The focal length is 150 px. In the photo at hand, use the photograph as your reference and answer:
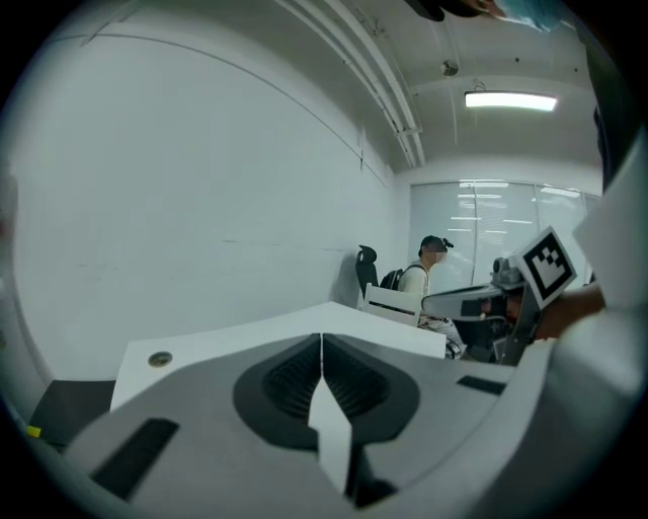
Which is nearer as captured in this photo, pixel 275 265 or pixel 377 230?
pixel 275 265

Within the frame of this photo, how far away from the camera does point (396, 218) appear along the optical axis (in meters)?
2.542

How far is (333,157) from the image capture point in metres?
1.177

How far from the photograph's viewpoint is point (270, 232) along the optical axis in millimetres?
824

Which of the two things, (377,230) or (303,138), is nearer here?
(303,138)

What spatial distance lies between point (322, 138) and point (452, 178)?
2359 mm

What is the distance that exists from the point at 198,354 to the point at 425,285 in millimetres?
1291

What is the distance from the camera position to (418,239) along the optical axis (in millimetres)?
2329

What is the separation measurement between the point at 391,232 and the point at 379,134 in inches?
65.22

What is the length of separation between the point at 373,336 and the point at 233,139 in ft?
3.568

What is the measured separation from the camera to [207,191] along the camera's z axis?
550 millimetres

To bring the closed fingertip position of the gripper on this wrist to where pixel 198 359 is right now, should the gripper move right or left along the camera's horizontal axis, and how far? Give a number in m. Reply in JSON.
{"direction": "left", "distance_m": 0.322}

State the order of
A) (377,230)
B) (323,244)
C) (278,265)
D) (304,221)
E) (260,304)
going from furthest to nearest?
1. (377,230)
2. (323,244)
3. (304,221)
4. (278,265)
5. (260,304)

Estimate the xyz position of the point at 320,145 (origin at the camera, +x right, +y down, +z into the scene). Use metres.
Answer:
(-0.021, -0.904, 1.046)

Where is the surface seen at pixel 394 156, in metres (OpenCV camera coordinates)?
(1.400, -2.025, 2.513)

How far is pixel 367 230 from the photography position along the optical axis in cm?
172.0

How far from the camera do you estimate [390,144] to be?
7.812 ft

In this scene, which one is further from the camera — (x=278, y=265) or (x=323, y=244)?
(x=323, y=244)

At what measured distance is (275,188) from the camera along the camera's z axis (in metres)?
0.816

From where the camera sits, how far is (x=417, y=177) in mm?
2287

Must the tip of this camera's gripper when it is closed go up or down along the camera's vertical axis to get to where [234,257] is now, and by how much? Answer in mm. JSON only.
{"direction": "up", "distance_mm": 61}

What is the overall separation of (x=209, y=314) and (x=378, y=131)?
10.012ft

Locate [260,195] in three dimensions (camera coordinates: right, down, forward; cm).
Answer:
(-33.5, -34.6, 75.2)

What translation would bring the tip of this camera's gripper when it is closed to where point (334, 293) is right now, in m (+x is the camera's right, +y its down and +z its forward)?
(0.095, 0.250, 1.231)

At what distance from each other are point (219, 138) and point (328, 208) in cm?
85.9

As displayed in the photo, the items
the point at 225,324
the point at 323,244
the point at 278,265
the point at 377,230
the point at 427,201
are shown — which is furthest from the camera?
the point at 427,201

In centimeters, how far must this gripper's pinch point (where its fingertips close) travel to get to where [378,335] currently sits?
49.9
